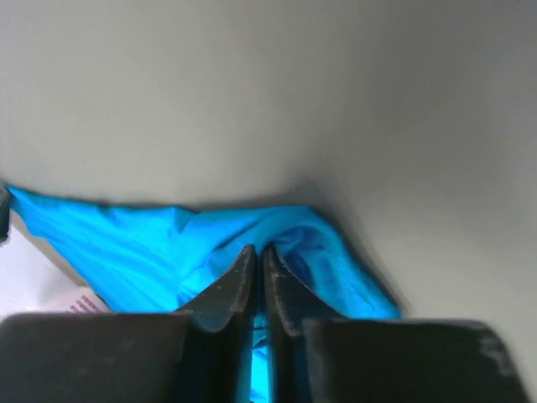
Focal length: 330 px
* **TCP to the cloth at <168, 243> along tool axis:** 5.9cm.
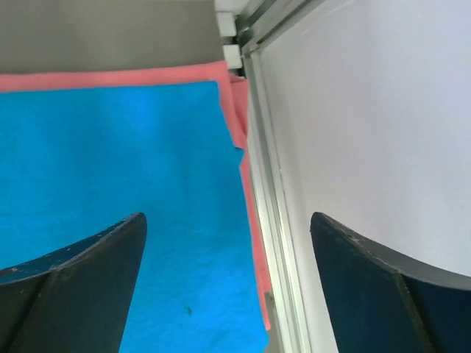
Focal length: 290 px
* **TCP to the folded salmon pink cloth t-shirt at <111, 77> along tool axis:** 10.0cm.
